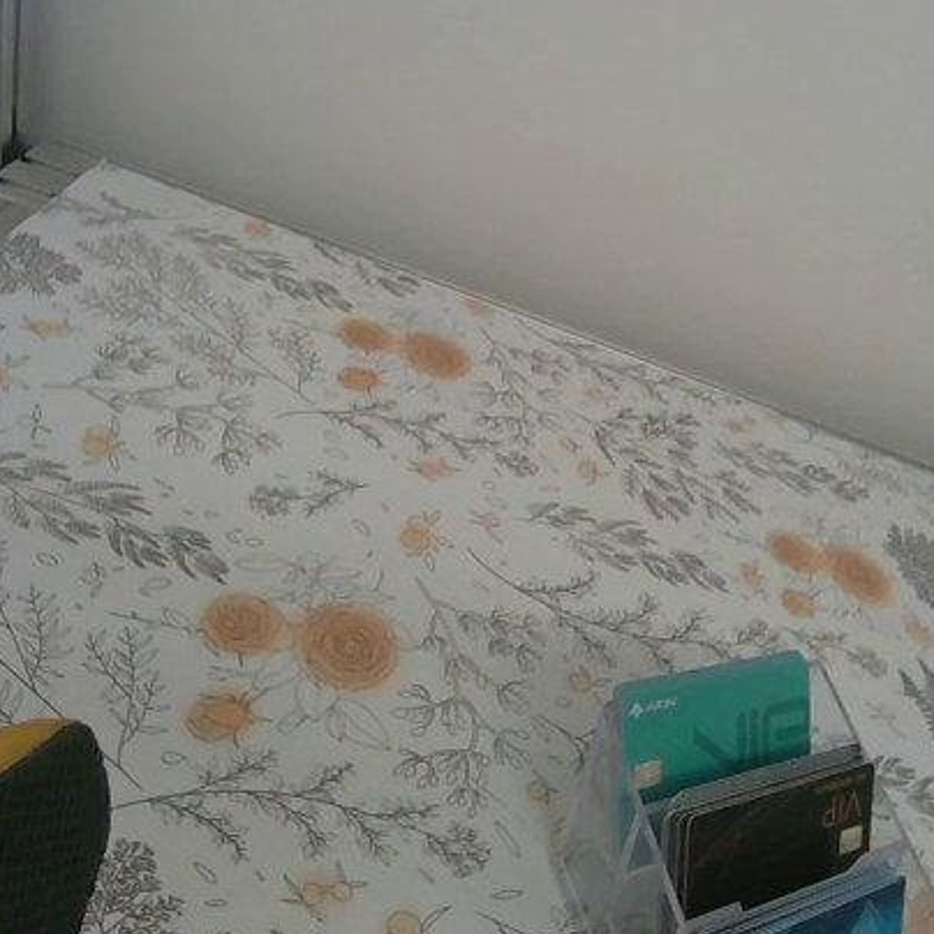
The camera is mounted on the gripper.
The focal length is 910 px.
1. Along the direction of approach, how far does the card holder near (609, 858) lie ahead of the tips?
13.3 cm
2. For alignment with the card holder, how much vertical motion in the tool frame does the gripper need?
down: 17.9 cm
3. Tell me whether the jaws would still fall short of the teal credit card once pushed 30 cm along their axis. Answer yes or no.
no
4. In which direction and by how much should the end effector translate sideways to align with the teal credit card?
right: 6.8 cm
5. How far laterally do the gripper fingers have to travel to be aligned with the card holder?
right: 2.5 cm
